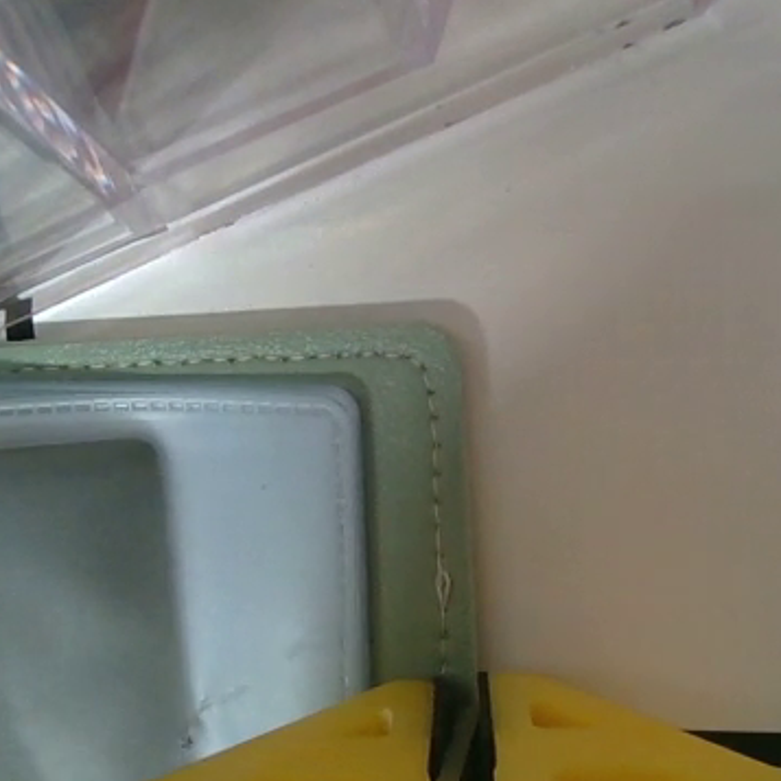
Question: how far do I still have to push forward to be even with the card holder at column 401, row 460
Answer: 1.2 cm

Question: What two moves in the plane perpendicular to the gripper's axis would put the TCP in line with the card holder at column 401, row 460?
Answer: left 0.7 cm and up 2.6 cm

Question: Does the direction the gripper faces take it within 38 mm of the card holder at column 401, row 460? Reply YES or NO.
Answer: YES

